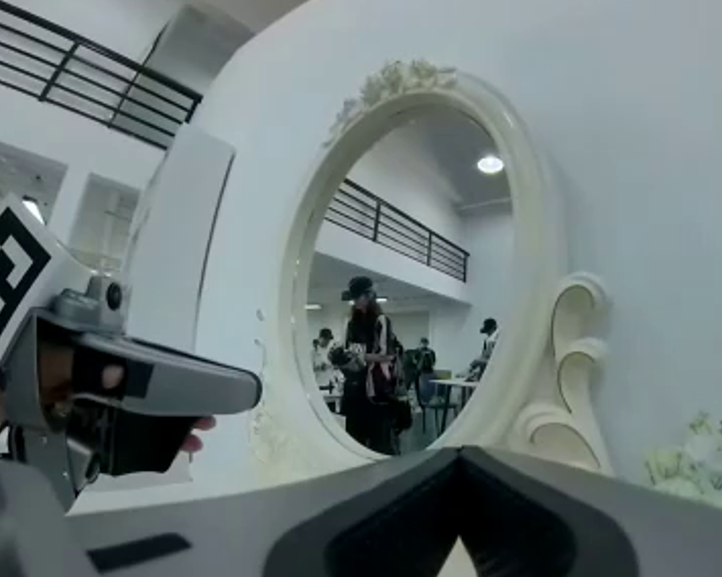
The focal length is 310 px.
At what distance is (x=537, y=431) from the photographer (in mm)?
239

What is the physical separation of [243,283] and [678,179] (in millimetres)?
838

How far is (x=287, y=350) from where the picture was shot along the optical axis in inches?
22.10

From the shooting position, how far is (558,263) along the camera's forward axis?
250 mm

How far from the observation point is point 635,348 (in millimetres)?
207

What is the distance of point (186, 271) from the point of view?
1.076 meters

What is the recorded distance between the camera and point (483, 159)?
34.9 cm

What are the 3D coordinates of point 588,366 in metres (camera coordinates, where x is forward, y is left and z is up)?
(0.222, -0.202, -0.074)

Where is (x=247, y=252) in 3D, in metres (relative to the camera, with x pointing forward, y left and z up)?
(0.779, 0.282, 0.086)

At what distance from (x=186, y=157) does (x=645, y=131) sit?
1.353m

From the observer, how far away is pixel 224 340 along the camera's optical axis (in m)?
0.813

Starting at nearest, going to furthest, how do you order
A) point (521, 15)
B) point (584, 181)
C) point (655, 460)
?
point (655, 460) < point (584, 181) < point (521, 15)

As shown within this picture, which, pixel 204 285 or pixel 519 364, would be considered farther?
pixel 204 285

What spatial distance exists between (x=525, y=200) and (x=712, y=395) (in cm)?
27.5

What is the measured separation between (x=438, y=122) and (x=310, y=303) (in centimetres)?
36.3

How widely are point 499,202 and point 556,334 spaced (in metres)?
0.171

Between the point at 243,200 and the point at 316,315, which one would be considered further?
the point at 243,200

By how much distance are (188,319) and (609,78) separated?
1.256 meters

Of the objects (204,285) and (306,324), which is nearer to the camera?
(306,324)

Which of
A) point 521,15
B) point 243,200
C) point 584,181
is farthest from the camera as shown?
point 243,200

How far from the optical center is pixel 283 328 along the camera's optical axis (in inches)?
22.55

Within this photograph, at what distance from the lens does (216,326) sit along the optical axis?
0.870 metres

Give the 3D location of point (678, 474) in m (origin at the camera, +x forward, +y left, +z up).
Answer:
(0.152, -0.269, -0.175)
